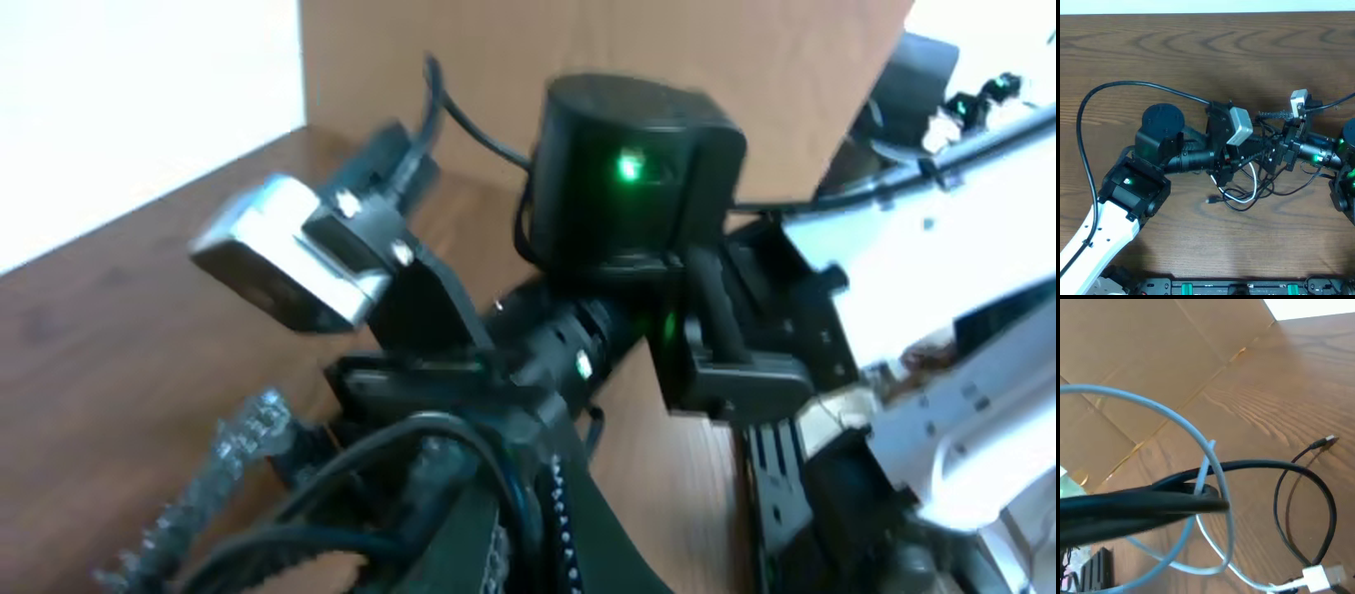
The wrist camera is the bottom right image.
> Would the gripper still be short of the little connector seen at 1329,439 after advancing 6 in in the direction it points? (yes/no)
Yes
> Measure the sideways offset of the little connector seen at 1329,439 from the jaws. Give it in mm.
Right 175 mm
